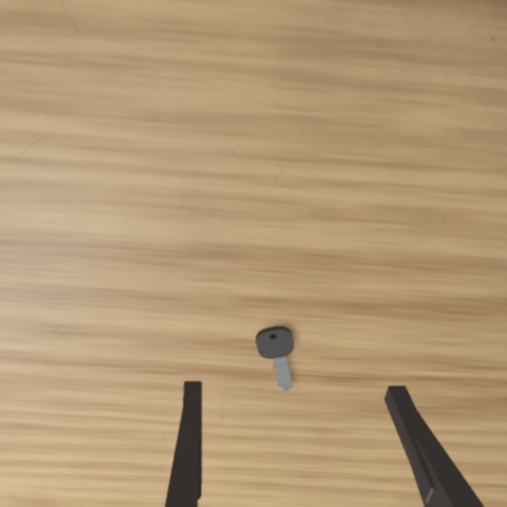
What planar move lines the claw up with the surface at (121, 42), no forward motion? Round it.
2 inches to the left and 4 inches up
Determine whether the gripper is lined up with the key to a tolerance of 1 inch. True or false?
False
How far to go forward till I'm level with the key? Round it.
3 inches
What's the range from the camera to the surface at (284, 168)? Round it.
8 inches
